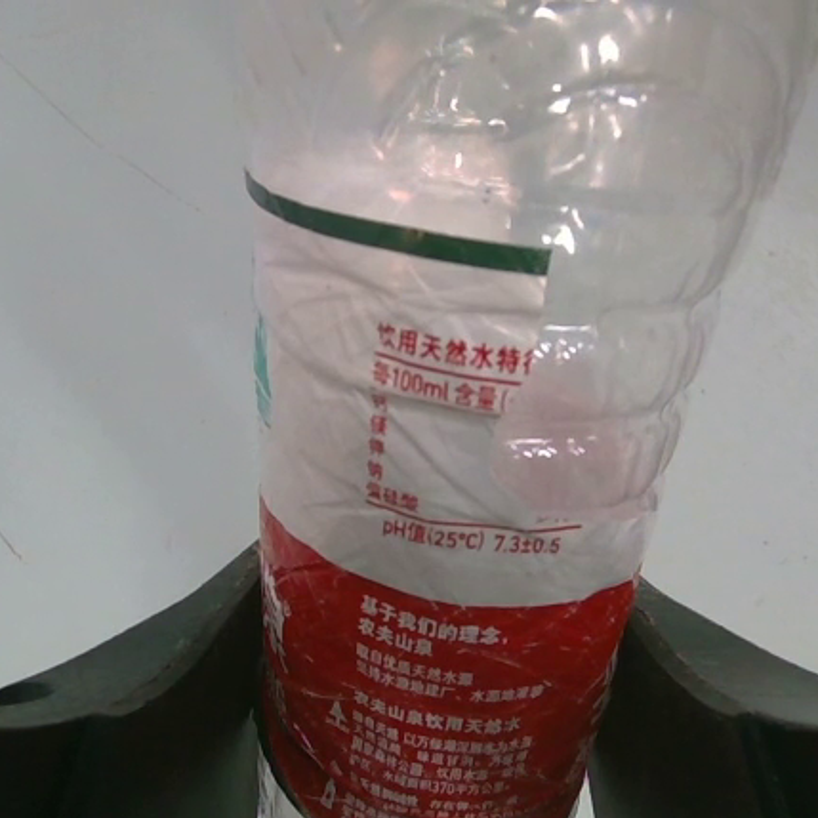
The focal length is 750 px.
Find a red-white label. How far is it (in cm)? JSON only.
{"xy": [429, 725], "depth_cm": 8.9}
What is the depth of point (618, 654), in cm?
10.3
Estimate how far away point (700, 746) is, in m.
0.074
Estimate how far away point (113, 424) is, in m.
0.379
